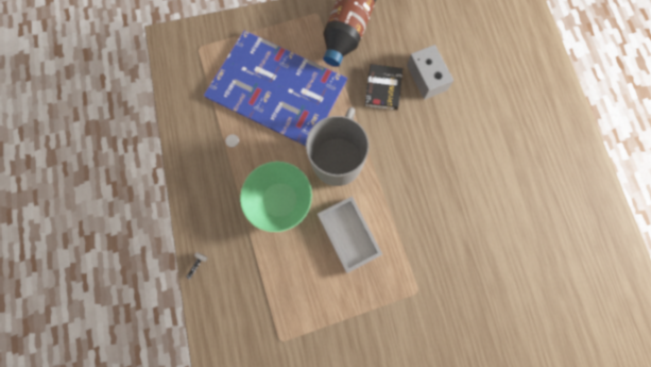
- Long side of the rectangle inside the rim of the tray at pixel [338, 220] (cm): 8.6cm
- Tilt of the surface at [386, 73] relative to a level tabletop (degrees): 0°
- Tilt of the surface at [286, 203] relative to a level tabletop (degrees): 0°
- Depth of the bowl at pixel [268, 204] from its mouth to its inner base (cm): 3.7cm
